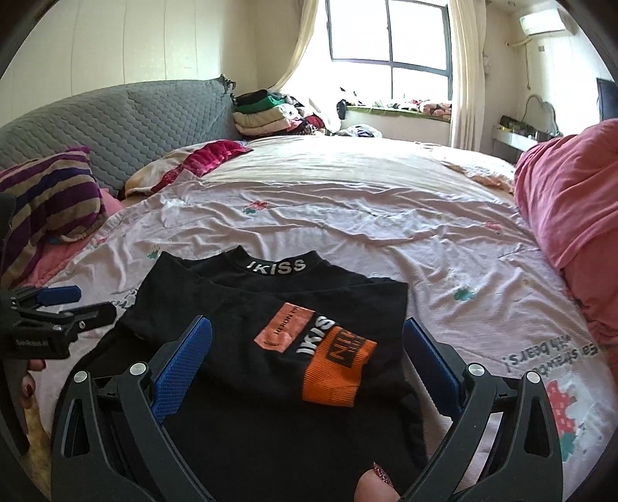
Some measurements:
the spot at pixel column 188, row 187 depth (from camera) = 714 mm.
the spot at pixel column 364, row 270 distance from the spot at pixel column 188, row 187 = 654 mm.
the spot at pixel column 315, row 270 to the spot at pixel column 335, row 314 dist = 94 mm.
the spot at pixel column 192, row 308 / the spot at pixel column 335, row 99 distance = 2707 mm.
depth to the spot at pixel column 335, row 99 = 2246 mm.
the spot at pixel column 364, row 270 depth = 364 mm.
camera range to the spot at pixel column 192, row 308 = 283 mm.
